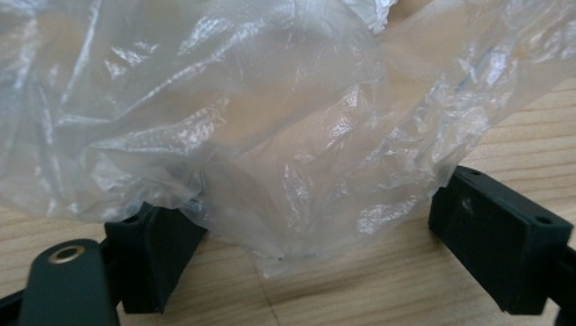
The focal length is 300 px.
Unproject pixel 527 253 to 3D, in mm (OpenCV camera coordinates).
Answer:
(51, 19, 62)

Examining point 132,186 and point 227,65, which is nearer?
point 132,186

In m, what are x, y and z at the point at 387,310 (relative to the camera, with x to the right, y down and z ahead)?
(0.031, 0.046, 0.091)

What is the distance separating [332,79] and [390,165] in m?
0.036

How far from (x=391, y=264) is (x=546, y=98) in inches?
4.23

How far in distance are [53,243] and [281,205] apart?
0.069m

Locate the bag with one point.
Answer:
[272,136]

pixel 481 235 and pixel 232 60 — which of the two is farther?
pixel 232 60

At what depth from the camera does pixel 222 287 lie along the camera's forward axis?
0.310 feet

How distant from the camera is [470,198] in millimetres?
75

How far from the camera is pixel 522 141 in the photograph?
0.120 meters

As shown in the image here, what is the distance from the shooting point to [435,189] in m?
0.084

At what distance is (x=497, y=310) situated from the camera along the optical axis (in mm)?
92

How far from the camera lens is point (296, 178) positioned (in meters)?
0.081

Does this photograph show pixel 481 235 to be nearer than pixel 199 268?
Yes

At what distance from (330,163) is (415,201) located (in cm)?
2.7

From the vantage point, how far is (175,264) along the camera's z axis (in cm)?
7.5

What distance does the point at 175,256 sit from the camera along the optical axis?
2.95 inches
